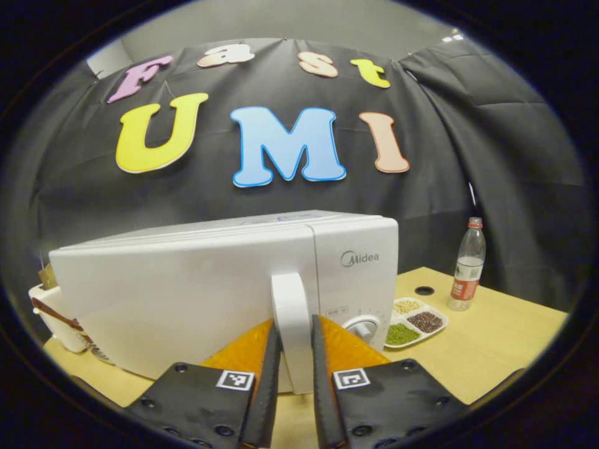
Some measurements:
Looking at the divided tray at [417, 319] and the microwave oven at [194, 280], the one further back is the divided tray.
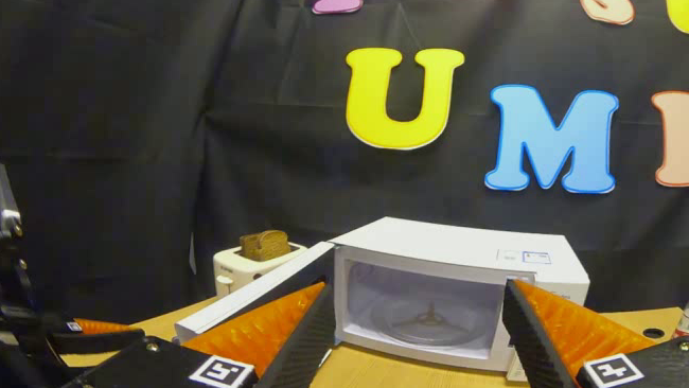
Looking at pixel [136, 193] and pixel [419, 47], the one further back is pixel [136, 193].
